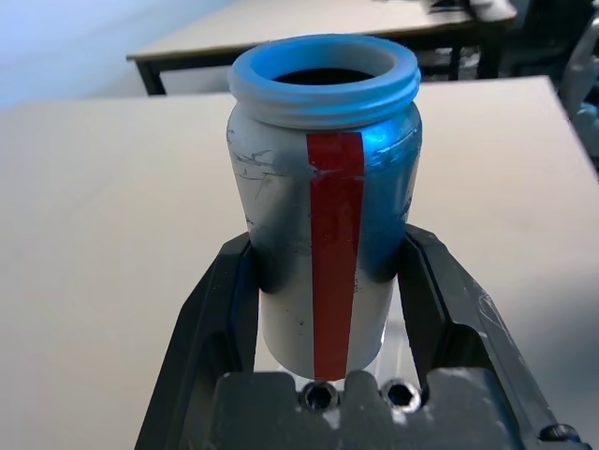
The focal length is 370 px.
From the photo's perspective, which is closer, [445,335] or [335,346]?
[445,335]

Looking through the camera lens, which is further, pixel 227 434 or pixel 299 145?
pixel 299 145

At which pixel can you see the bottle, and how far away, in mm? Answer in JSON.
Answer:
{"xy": [323, 216], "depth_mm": 87}

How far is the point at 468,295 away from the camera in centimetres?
8.1

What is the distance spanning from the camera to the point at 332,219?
0.088m

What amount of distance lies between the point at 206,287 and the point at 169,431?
35 millimetres

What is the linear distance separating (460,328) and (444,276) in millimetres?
16

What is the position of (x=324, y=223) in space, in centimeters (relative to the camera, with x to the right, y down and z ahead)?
(0.5, -0.1, 8.9)

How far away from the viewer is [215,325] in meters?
0.078

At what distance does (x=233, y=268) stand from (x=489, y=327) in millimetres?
60

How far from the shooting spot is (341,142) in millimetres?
77

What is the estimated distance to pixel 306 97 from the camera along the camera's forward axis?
75mm

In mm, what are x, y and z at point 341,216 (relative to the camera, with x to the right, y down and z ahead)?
(9, -2, 87)

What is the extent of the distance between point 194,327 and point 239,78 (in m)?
0.055

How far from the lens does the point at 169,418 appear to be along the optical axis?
64 millimetres

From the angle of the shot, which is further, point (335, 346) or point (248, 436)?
point (335, 346)

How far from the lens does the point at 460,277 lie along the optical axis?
88 millimetres

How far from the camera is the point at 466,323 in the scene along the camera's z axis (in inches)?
2.89
